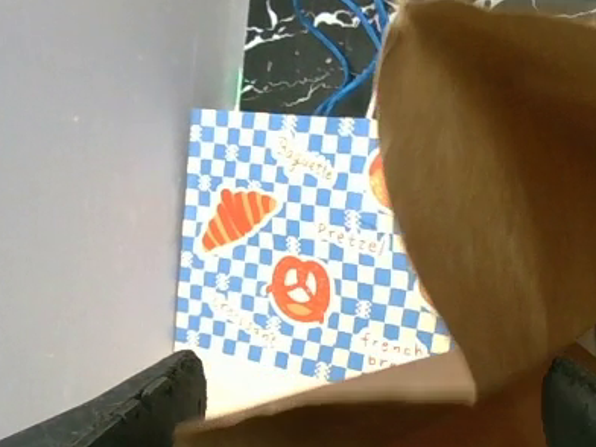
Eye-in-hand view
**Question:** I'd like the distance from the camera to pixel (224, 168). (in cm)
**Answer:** 49.9 cm.

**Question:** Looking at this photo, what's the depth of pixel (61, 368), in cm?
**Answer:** 45.1 cm.

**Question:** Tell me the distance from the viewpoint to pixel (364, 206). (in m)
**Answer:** 0.426 m.

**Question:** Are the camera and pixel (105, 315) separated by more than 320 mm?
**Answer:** Yes.

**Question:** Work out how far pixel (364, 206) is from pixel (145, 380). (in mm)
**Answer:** 314 mm.

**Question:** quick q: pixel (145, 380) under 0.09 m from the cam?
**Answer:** No.

